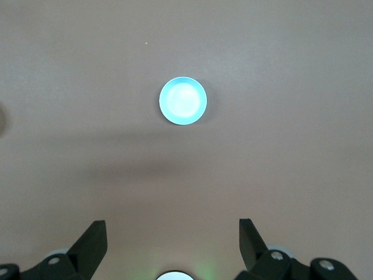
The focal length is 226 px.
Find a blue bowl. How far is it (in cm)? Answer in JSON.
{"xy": [183, 101], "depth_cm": 60.4}
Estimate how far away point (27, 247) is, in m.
0.71
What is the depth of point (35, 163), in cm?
65.2
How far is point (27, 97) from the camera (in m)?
0.61
